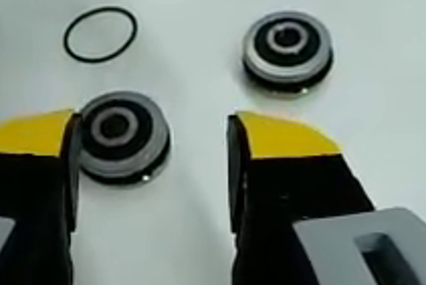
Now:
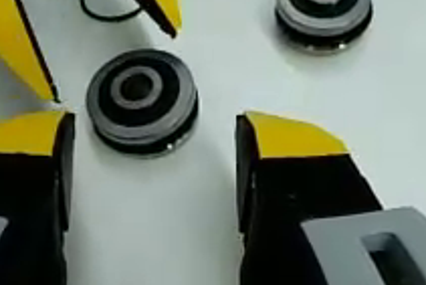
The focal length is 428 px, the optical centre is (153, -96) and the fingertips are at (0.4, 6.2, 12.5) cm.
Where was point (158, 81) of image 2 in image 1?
[133, 121]
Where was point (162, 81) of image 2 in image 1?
[137, 121]
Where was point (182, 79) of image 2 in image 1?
[155, 119]
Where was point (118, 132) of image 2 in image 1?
[99, 166]
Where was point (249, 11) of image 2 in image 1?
[218, 56]
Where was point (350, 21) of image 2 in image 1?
[311, 68]
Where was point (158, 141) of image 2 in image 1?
[134, 174]
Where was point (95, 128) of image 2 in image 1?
[79, 161]
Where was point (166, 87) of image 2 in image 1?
[141, 126]
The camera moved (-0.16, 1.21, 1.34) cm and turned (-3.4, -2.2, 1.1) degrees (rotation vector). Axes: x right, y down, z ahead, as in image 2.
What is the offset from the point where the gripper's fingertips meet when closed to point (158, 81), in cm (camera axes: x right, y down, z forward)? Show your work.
Same point in image 1: (133, 121)
Lens distortion: too large to triangulate
Depth ≈ 14.6 cm
Right of the camera ≈ 0.2 cm
Down from the camera ≈ 6.4 cm
From the fingertips = (right, down, depth) - fingertips = (0.2, 6.4, 14.6) - (0.4, 6.2, 12.5) = (-0.2, 0.2, 2.1) cm
Between the fingers? no
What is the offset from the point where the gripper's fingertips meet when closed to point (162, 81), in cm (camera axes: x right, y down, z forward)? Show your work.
Same point in image 1: (137, 121)
Lens distortion: too large to triangulate
Depth ≈ 14.7 cm
Right of the camera ≈ 0.3 cm
Down from the camera ≈ 6.5 cm
From the fingertips = (right, down, depth) - fingertips = (0.3, 6.5, 14.7) - (0.4, 6.2, 12.5) = (-0.1, 0.3, 2.2) cm
Between the fingers? no
